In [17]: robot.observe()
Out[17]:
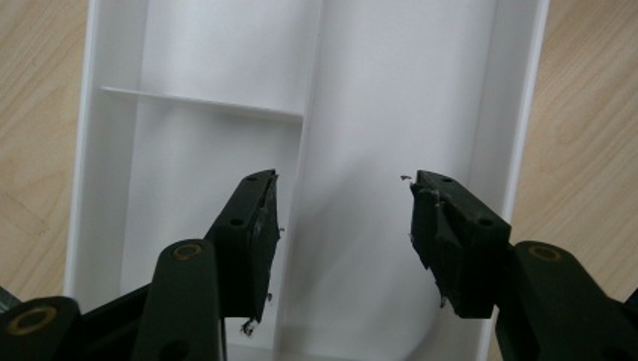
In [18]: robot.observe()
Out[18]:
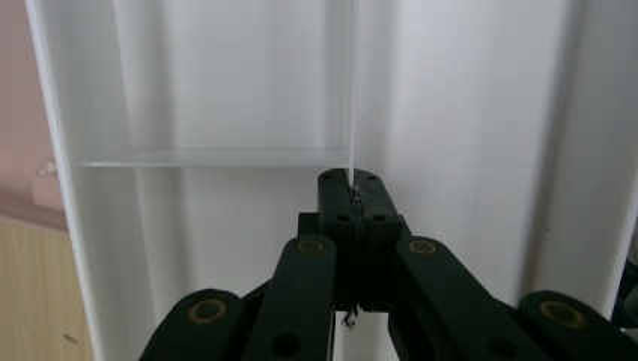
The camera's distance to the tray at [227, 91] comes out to 173 millimeters.
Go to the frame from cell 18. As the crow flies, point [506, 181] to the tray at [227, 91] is 158 millimeters.
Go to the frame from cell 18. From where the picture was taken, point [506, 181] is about 177 millimeters away.
